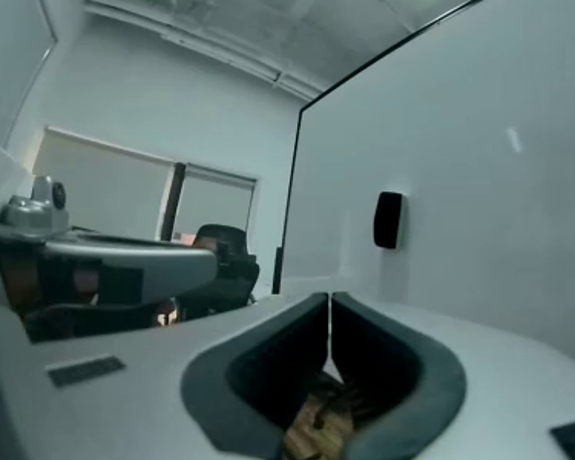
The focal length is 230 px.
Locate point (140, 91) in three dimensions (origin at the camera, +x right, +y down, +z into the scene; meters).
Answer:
(-1.451, -1.220, 1.800)

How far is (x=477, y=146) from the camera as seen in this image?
0.29m

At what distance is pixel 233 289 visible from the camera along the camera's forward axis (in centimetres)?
145.2

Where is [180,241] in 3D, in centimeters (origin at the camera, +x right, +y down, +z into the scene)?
(-100.9, 13.1, 216.8)

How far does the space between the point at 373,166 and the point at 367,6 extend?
91.27 inches

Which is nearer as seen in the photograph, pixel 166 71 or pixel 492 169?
pixel 492 169

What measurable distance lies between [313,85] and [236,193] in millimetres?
1389

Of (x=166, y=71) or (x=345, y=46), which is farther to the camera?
(x=345, y=46)

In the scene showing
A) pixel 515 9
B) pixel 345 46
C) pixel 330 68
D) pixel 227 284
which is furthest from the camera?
pixel 330 68

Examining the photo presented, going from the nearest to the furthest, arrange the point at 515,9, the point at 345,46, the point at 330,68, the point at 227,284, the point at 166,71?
the point at 515,9 < the point at 227,284 < the point at 166,71 < the point at 345,46 < the point at 330,68

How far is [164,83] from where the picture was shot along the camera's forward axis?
188.2 centimetres

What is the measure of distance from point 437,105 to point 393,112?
11.8 cm

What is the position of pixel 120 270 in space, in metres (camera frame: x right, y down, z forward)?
(-0.082, 0.023, 0.106)

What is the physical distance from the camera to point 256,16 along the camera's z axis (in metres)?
1.88

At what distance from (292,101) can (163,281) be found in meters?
2.81

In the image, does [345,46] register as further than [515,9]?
Yes

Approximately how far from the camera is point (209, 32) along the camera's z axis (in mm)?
1573

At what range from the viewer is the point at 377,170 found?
49.3 cm

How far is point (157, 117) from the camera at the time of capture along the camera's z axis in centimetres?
191.1

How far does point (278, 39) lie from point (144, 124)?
1.77m

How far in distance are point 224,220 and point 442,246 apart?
2.18 m

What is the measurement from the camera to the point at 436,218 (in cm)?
36.2

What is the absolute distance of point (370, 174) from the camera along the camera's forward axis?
1.682ft
